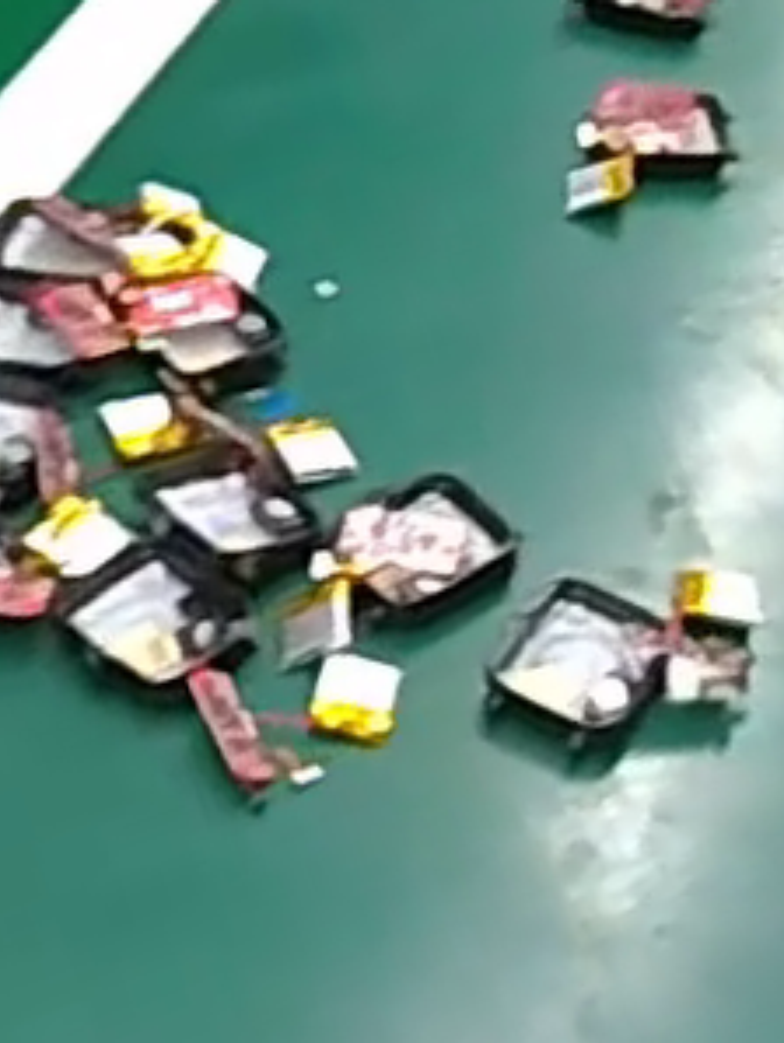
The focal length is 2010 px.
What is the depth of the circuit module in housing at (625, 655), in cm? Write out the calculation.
Endpoints: (486, 681), (755, 654)
True size ≈ 6.9 cm
Size in pixels = √((755 - 486)² + (681 - 654)²) = 270 px
Distance from the camera = focal length × true size / size in pixels = 2010 × 6.9 / 270 = 51.4 cm
